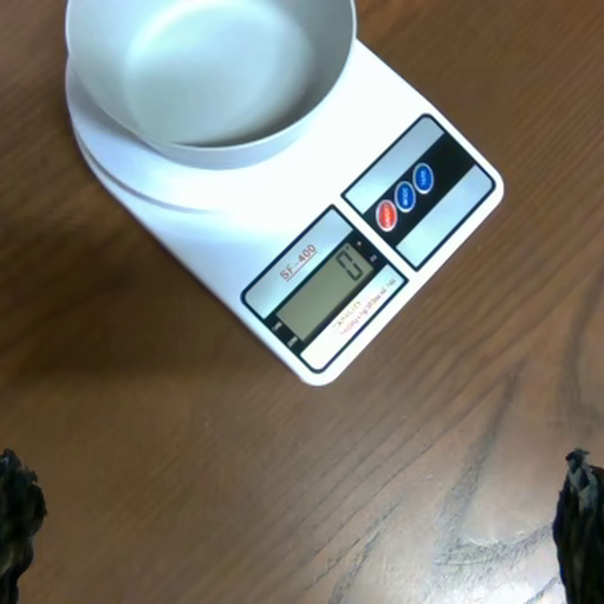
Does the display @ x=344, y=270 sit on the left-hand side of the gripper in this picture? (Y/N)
N.
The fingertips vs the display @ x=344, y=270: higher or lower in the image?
In the image, the fingertips appear lower than the display @ x=344, y=270.
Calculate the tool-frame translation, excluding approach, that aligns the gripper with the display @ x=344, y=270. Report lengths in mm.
Go 21 mm right and 34 mm down.
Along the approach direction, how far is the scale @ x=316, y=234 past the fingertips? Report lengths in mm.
About 189 mm along the axis.
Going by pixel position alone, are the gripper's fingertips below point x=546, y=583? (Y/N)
N.
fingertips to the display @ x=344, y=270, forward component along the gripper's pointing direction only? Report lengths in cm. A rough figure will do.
It's 18 cm.
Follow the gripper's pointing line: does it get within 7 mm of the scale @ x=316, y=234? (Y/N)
N.
